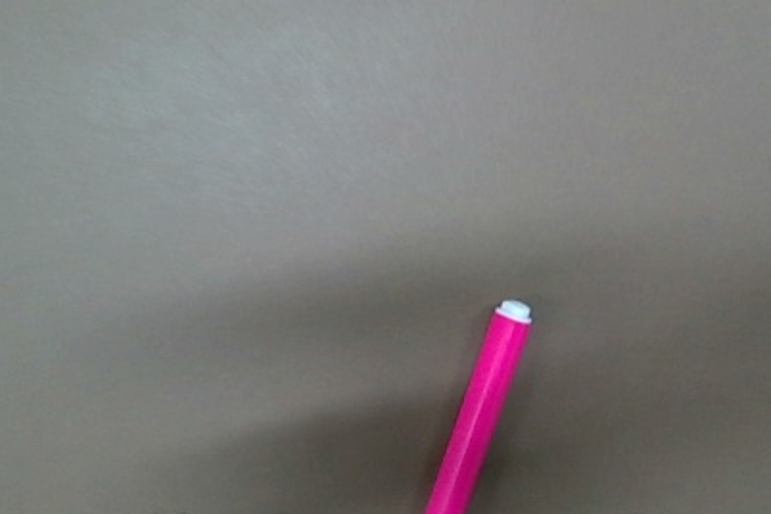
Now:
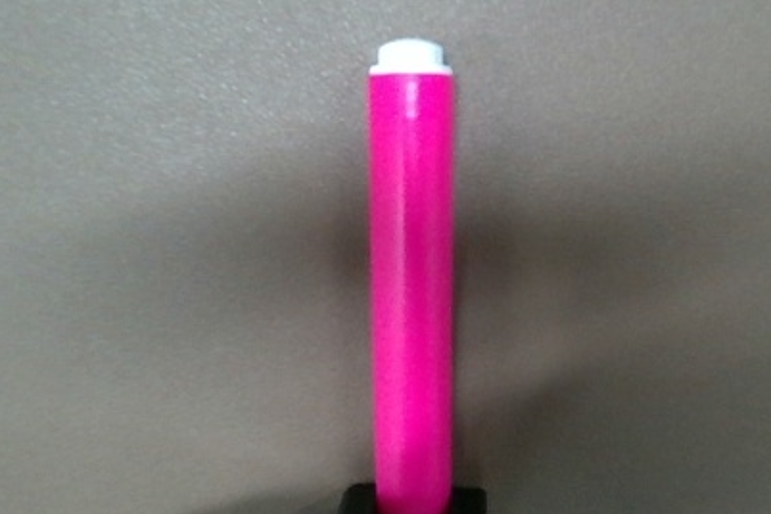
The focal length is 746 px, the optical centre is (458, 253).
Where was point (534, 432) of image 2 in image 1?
[516, 471]
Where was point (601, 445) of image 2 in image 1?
[548, 480]
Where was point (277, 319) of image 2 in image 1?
[402, 409]
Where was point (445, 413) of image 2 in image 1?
[479, 458]
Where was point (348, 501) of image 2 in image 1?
on the gripper
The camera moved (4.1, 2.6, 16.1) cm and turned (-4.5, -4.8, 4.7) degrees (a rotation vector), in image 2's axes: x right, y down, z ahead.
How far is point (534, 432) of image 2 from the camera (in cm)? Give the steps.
In image 1: (516, 471)
Lens distortion: small
Corrected for the turn = (516, 471) rotated by (4.5, 4.8, -4.7) degrees = (593, 403)
Shift in x = 593 - 534 = 59 px
Pixels from centre = 593 - 458 = 135 px
Depth = (focal length * move right - pixels from centre * move ahead) / shift = (746 * 4.1 - 135 * 16.1) / 59 = (3058.6 - 2173.5) / 59 = 885.1 / 59 = 15.0 cm
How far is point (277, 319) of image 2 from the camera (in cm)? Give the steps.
In image 1: (402, 409)
Lens distortion: small
Corrected for the turn = (402, 409) rotated by (4.5, 4.8, -4.7) degrees = (475, 350)
Shift in x = 475 - 277 = 198 px
Pixels from centre = 475 - 458 = 17 px
Depth = (focal length * move right - pixels from centre * move ahead) / shift = (746 * 4.1 - 17 * 16.1) / 198 = (3058.6 - 273.7) / 198 = 2784.9 / 198 = 14.1 cm
